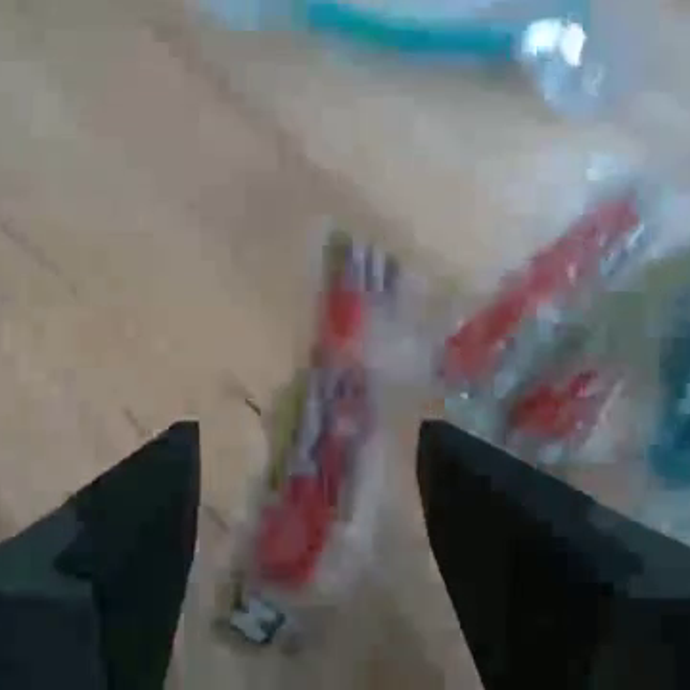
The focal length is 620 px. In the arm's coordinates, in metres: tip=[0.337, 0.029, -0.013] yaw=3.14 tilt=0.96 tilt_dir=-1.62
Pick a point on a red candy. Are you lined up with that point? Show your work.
Red candy: pixel (315, 460)
Spot straight below the gripper: (314, 473)
Error right in the picture ≈ 0.000 m
Error up in the picture ≈ 0.003 m
Picture right, in the arm's axes = (cos(yaw), sin(yaw)) = (cos(3.14), sin(3.14)) = (-1.000, 0.002)
Picture up, in the arm's axes = (-sin(yaw), cos(yaw)) = (-0.002, -1.000)
Move = error right · picture right + error up · picture up = 0.000 · (-1.000, 0.002) + 0.003 · (-0.002, -1.000) = (0.000, -0.003) m
New position = tip + move = (0.337, 0.029) + (0.000, -0.003) = (0.337, 0.026) m
Length of the move = √(0.000² + (-0.003)²) = 0.003 m
Lined up (within 0.02 m)? 0.003 < 0.02, so yes
